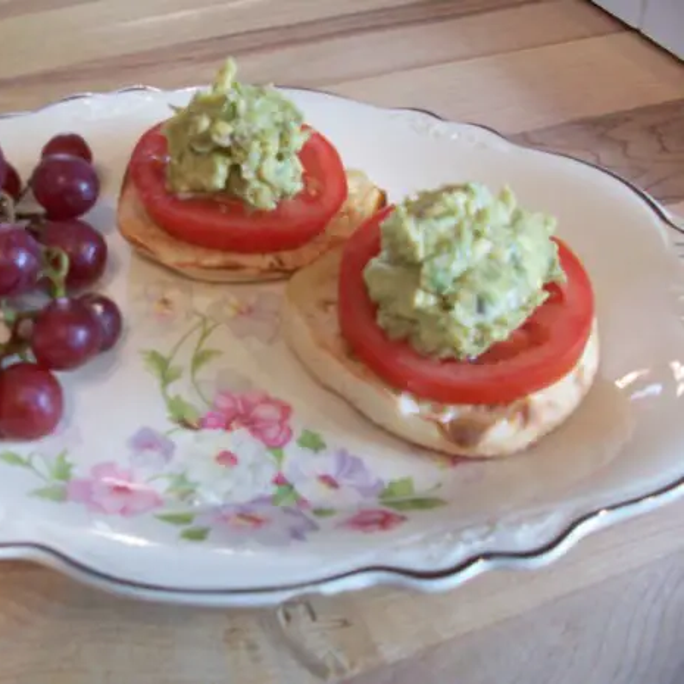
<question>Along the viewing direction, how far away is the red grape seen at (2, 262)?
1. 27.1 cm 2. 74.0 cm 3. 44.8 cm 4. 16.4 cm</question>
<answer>3</answer>
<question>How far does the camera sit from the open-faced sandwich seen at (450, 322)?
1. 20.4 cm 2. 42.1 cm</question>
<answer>2</answer>
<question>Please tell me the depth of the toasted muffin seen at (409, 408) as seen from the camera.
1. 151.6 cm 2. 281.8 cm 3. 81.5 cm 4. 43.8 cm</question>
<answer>4</answer>
